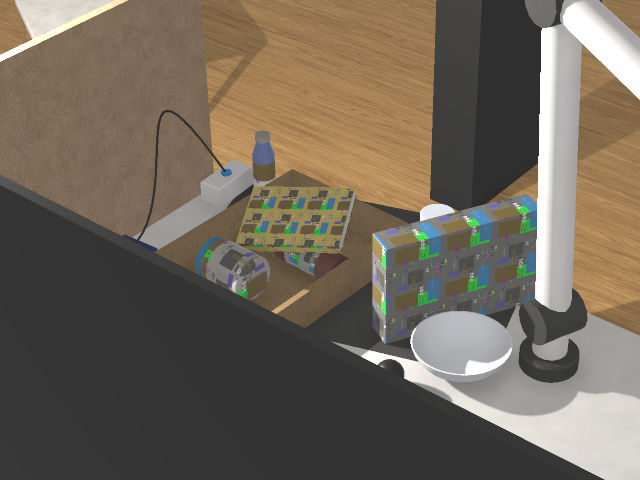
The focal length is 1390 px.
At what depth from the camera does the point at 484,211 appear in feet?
8.019

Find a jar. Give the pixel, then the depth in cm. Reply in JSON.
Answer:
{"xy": [233, 267], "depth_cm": 253.4}

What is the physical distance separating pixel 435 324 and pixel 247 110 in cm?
244.7

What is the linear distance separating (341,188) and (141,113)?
1.554 ft

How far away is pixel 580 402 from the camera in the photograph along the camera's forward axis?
7.676 feet

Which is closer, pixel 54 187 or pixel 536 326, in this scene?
pixel 536 326

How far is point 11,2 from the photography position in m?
5.530

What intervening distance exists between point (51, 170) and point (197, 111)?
0.405m

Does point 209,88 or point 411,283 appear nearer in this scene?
point 411,283

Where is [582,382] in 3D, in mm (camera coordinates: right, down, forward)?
(448, 243, 2381)

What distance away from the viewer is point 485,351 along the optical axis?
2439mm

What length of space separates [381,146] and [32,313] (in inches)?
94.52

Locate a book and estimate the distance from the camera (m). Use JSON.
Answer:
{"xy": [297, 219], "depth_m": 2.613}

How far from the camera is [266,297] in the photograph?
8.488ft

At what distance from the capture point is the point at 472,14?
3.867 meters

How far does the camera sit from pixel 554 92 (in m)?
2.116

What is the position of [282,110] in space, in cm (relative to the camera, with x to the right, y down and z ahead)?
(-12.9, -44.4, 478.6)

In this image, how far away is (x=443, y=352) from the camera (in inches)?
96.27

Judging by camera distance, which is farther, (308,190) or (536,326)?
(308,190)
